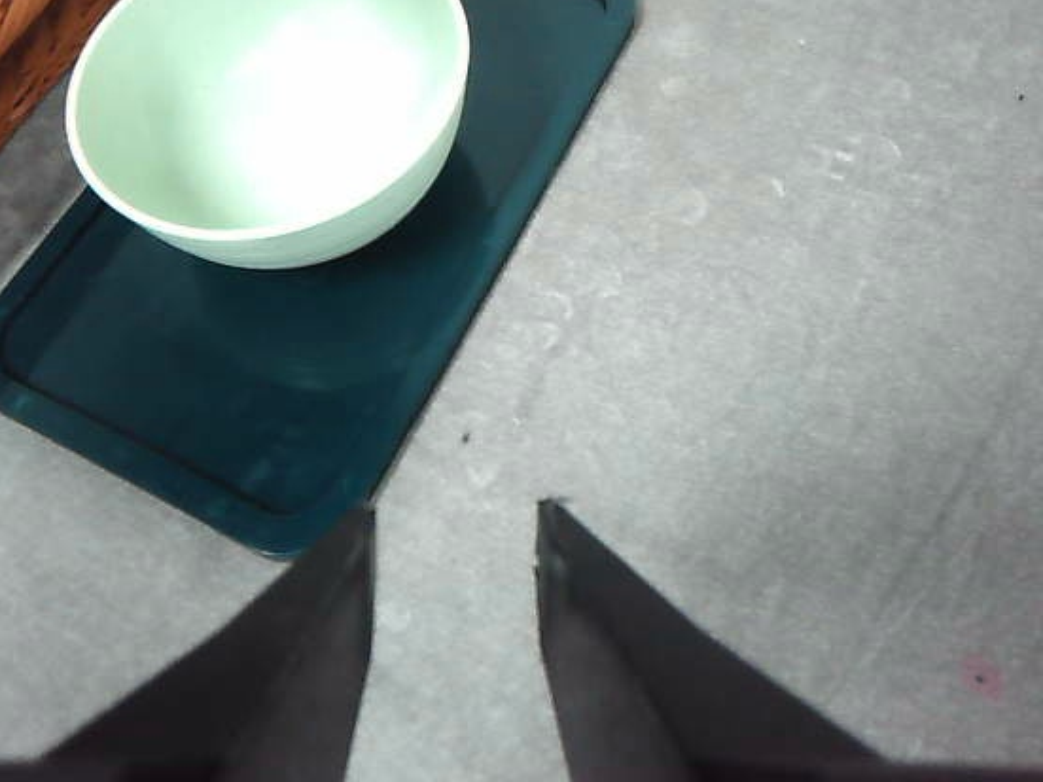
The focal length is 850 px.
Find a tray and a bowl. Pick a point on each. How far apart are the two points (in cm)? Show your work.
Tray: pixel (258, 398), depth ≈ 29.2 cm
Bowl: pixel (267, 95), depth ≈ 32.7 cm
Gap in the image plane ≈ 11.3 cm
Depth gap = 32.7 - 29.2 = 3.5 cm
Straight-line distance = sqrt(gap in the image plane^2 + depth gap^2) = sqrt(11.3^2 + 3.5^2) = 11.8 cm
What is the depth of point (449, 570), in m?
0.26
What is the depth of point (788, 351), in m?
0.28
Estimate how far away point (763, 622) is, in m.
0.25
